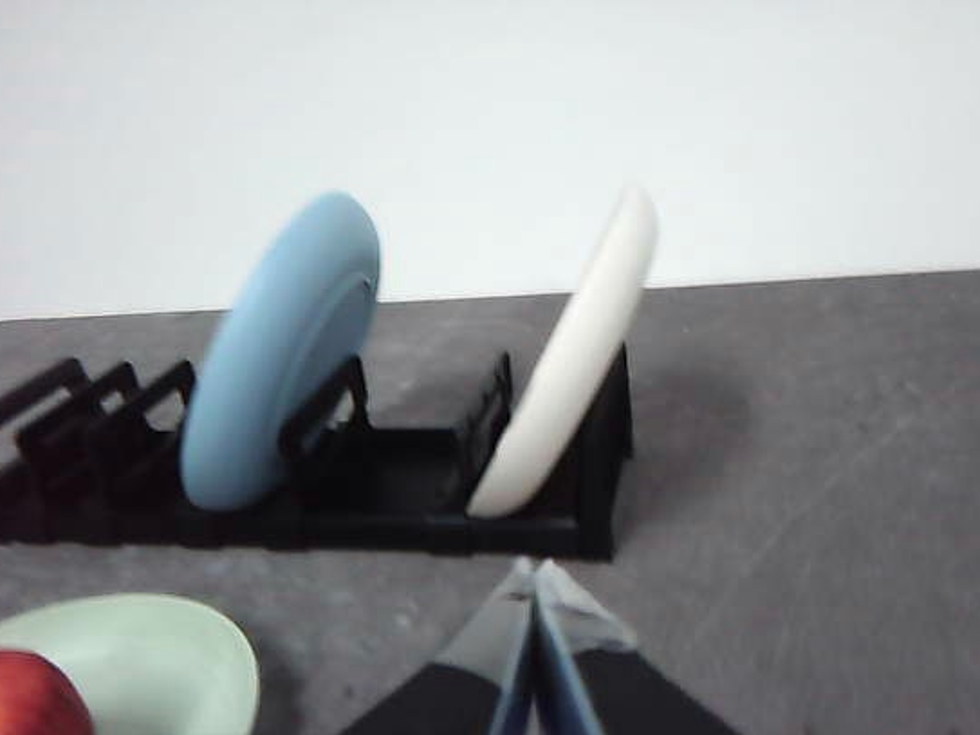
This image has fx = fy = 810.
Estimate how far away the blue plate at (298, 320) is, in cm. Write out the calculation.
True span ≈ 17.7 cm
Edge pixels: (189, 498), (366, 215)
Apparent span = sqrt((366 - 189)^2 + (498 - 215)^2) = 334 px
Distance = focal length * true span / apparent span = 810 * 17.7 / 334 = 42.9 cm
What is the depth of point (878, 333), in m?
0.628
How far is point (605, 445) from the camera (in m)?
0.427
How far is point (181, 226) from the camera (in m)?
0.835
